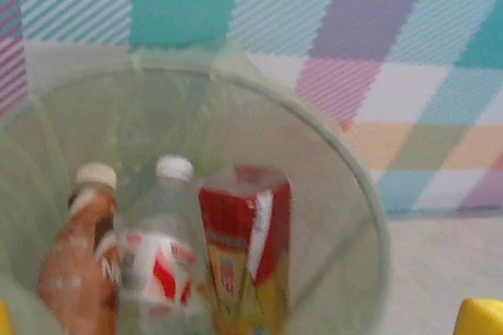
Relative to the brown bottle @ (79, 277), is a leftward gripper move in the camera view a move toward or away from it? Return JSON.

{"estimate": "toward"}

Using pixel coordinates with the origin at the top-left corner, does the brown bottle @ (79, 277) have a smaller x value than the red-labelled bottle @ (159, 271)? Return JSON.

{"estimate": "yes"}

